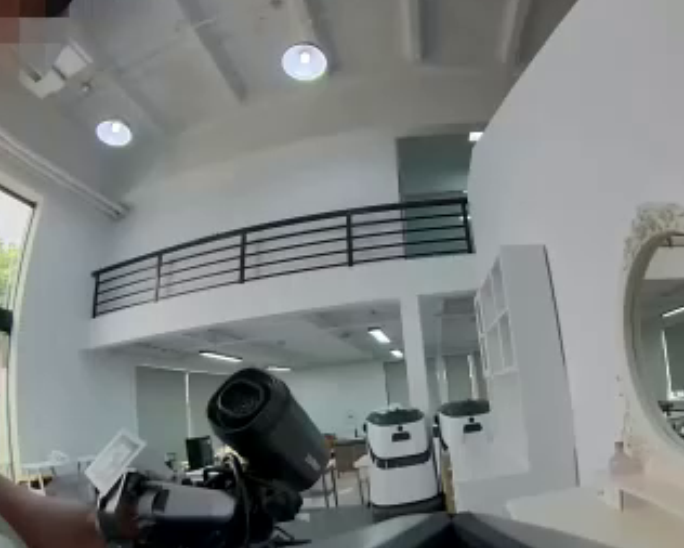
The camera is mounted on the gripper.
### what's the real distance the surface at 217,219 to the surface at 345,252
2.16 m

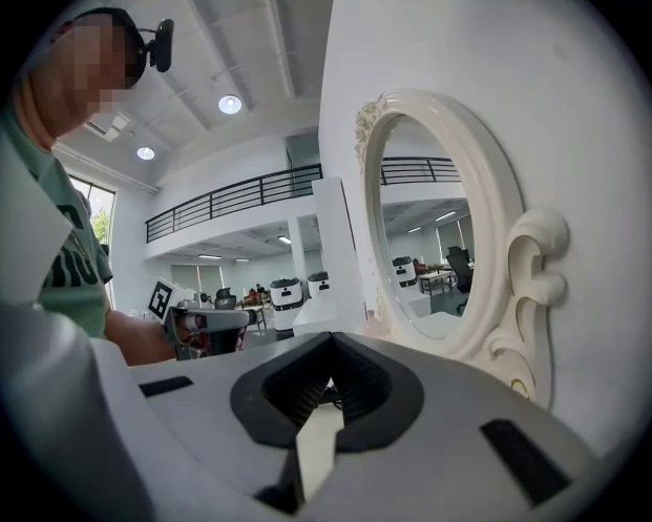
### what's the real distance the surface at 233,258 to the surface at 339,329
5.33 m

